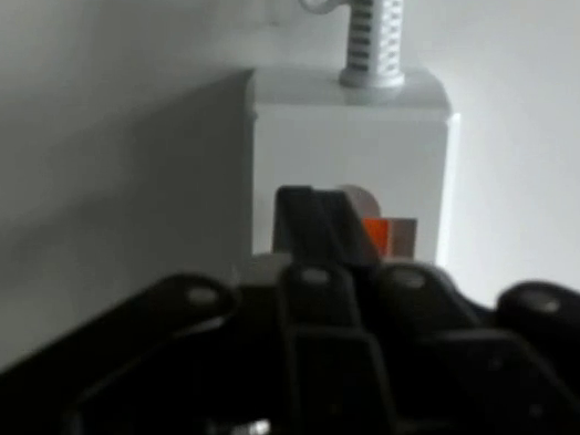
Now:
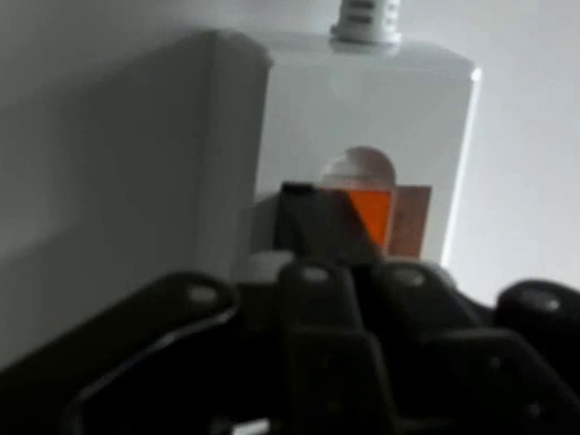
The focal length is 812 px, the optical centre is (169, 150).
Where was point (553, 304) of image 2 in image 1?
on the gripper
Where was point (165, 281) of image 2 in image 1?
on the gripper
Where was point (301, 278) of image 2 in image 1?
on the gripper
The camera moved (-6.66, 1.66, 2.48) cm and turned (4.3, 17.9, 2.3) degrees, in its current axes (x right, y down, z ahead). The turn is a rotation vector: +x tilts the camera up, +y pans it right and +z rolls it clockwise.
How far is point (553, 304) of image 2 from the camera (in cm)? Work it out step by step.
In image 1: it moves with the camera, so can't triangulate
Depth ≈ 11.9 cm
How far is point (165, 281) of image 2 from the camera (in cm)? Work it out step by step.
In image 1: it moves with the camera, so can't triangulate
Depth ≈ 12.3 cm
